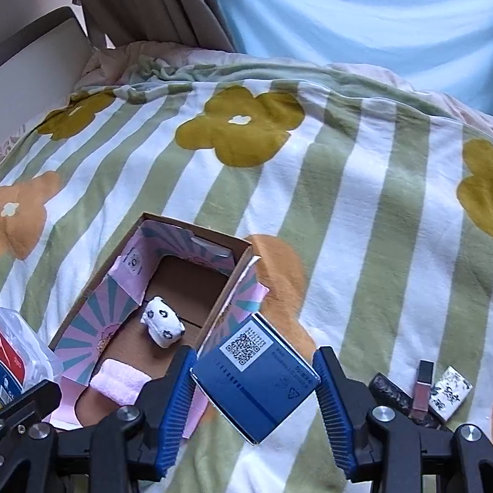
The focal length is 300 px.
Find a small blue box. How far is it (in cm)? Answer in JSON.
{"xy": [253, 376], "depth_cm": 10.3}
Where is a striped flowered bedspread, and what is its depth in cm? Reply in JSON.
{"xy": [406, 239], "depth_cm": 41.4}
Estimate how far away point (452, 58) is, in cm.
59.9
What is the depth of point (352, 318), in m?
0.40
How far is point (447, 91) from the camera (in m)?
0.68
